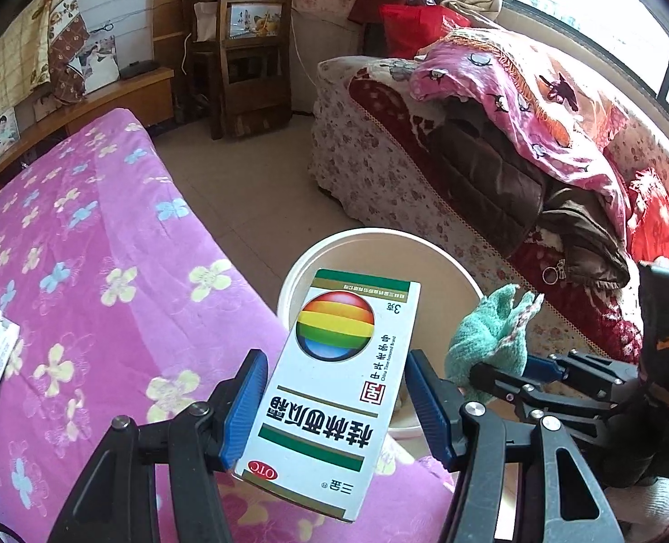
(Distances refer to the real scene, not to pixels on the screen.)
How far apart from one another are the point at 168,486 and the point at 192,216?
0.226 metres

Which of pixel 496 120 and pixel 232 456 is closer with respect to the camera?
pixel 232 456

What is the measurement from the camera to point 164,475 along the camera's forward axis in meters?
0.107

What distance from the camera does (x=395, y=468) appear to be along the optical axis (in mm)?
135

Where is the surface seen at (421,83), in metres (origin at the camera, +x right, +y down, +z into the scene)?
(0.167, -0.367, 0.432)

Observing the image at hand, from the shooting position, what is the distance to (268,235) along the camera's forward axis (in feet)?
2.768

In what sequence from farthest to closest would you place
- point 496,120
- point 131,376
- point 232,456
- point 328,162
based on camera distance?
point 328,162 > point 496,120 > point 131,376 > point 232,456

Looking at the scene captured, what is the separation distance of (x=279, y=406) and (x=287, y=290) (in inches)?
8.29

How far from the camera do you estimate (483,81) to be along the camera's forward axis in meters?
0.371

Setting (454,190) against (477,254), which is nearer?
(454,190)

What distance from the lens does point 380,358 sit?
101 millimetres

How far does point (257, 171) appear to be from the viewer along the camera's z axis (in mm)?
1046

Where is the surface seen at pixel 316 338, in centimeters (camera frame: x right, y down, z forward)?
(-0.7, 2.7, 10.9)

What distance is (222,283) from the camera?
0.196m

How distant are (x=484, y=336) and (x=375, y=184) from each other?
62.5 centimetres

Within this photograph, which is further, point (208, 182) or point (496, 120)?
point (208, 182)

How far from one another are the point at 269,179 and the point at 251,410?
1046 mm

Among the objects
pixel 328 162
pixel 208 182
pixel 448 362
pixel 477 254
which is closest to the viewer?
pixel 448 362

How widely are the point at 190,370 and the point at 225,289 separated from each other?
0.065 m

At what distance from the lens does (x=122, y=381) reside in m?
0.135

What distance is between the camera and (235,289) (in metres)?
0.195

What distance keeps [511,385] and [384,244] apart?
27.4 centimetres

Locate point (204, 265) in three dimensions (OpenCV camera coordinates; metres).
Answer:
(-0.103, -0.005, 0.203)
